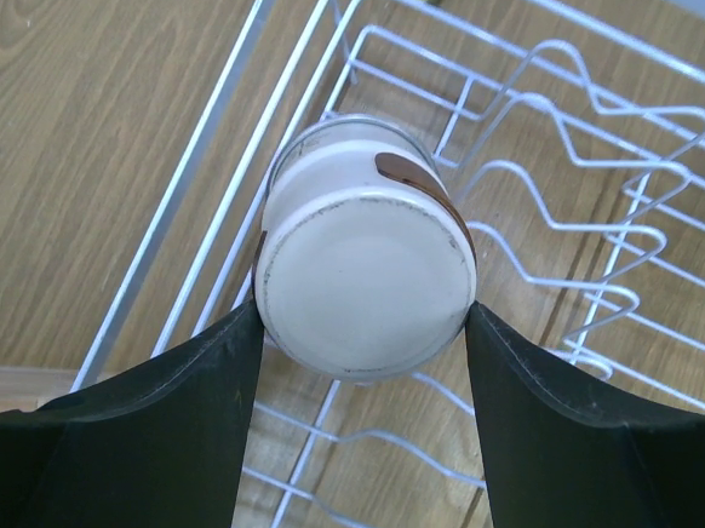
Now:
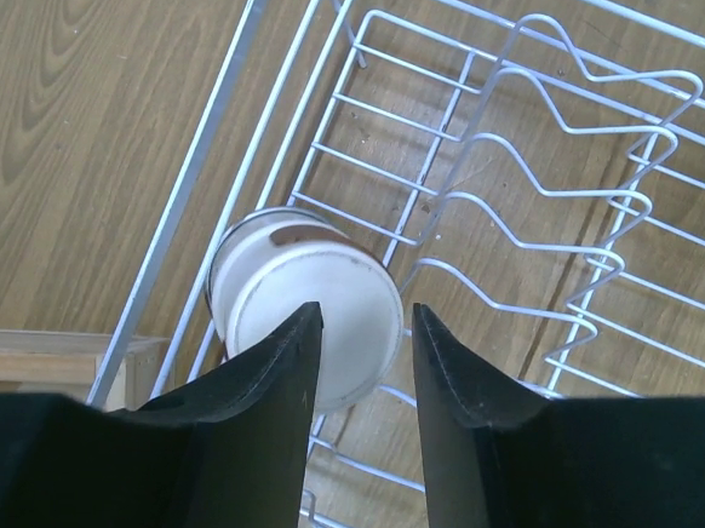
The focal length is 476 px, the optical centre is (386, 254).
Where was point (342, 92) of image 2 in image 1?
[333, 110]
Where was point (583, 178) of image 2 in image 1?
[575, 210]
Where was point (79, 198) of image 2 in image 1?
[22, 210]
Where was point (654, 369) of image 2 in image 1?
hidden
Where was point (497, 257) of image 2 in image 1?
[488, 288]
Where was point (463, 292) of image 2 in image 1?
hidden
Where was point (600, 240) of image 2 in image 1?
[591, 274]
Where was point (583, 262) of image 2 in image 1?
[575, 296]
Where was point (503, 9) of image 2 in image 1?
[501, 32]
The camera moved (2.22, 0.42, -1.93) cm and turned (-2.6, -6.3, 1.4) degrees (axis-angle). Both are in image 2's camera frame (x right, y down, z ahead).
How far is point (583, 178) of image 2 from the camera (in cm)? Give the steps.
Match in image 1: (575, 210)
Lens distortion: small
With the camera's turn undone = (575, 210) rotated by (2.6, 6.3, -1.4) degrees = (638, 180)
Parallax in x = 638 - 583 = 55 px
Pixels from centre = 638 - 386 = 252 px
Depth = (focal length * move right - pixels from centre * move ahead) / parallax = (476 * 2.22 - 252 * (-1.93)) / 55 = (1056.72 - (-486.36)) / 55 = 1543.08 / 55 = 28.1 cm
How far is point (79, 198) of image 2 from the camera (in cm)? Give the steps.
Match in image 1: (22, 210)
Lens distortion: small
With the camera's turn undone = (22, 210) rotated by (2.6, 6.3, -1.4) degrees = (96, 200)
Parallax in x = 96 - 79 = 17 px
Pixels from centre = 96 - 386 = -290 px
Depth = (focal length * move right - pixels from centre * move ahead) / parallax = (476 * 2.22 - (-290) * (-1.93)) / 17 = (1056.72 - 559.7) / 17 = 497.02 / 17 = 29.2 cm
